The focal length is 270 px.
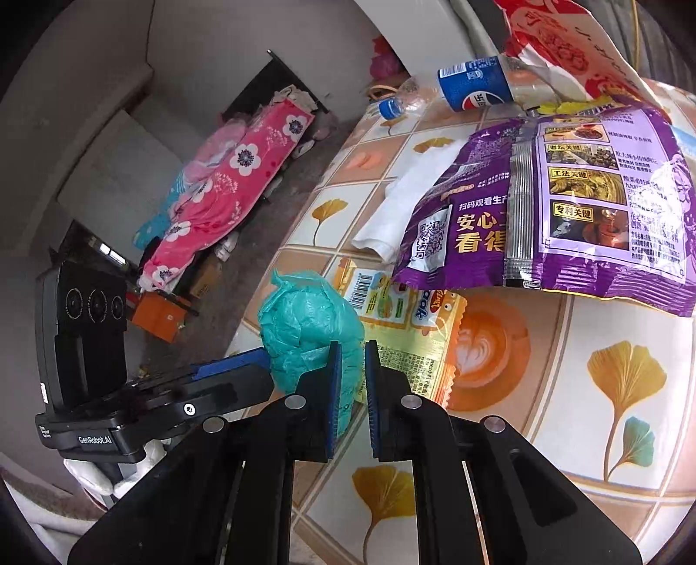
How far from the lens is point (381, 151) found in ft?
1.039

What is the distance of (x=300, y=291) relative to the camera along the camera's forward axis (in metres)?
0.129

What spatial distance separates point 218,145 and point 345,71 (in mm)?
1194

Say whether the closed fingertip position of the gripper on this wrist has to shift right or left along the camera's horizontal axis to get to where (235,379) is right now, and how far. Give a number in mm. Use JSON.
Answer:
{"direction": "left", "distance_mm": 55}

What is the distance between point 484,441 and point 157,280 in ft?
6.660

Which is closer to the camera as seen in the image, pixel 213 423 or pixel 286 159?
pixel 213 423

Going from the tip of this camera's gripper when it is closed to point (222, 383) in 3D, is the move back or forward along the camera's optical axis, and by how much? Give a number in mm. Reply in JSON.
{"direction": "back", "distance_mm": 28}

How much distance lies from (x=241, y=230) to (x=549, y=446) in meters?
2.193

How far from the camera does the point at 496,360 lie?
125mm

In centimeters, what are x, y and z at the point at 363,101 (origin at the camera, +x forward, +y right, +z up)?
(172.5, 5.7, 145.1)

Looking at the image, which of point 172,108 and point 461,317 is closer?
point 461,317

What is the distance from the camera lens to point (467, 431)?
0.230ft

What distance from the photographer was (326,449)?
6.3 cm

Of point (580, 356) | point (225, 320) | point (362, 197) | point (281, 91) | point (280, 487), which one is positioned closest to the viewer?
point (280, 487)

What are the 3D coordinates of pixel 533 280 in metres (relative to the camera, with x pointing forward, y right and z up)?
(0.080, 0.063, 0.002)

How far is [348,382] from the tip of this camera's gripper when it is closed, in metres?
0.016

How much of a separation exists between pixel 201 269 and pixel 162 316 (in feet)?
1.648

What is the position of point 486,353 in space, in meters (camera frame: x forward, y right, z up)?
(0.130, 0.071, -0.037)

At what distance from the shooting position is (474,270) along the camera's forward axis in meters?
0.099

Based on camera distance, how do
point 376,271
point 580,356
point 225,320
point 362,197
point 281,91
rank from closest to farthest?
1. point 580,356
2. point 376,271
3. point 362,197
4. point 225,320
5. point 281,91

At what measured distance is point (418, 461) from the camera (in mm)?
59

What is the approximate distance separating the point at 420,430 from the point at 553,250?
7.6 cm

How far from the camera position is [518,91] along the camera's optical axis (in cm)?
22.6

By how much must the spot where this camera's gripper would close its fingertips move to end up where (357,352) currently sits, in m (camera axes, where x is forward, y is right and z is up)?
(0.009, -0.001, 0.002)

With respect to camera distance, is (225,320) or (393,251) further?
(225,320)

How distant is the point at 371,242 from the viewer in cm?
19.8

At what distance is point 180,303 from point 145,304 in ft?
1.086
